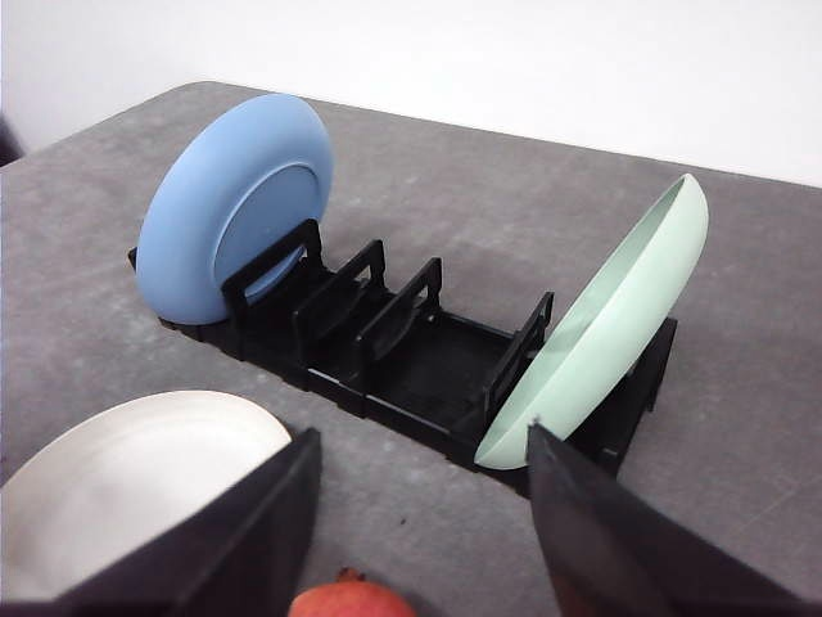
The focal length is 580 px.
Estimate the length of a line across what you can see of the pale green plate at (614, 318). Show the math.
True size ≈ 16.8 cm
Edges: (502, 468), (704, 198)
Apparent size = √((704 - 502)² + (468 - 198)²) = 337 px
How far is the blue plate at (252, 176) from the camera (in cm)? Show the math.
True size ≈ 18.7 cm
Edges: (144, 298), (316, 116)
Apparent size = √((316 - 144)² + (298 - 116)²) = 250 px
Depth = focal length × true size / apparent size = 580 × 18.7 / 250 = 43.4 cm
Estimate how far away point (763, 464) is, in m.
0.381
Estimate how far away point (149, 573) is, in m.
0.072
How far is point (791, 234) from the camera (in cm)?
56.8
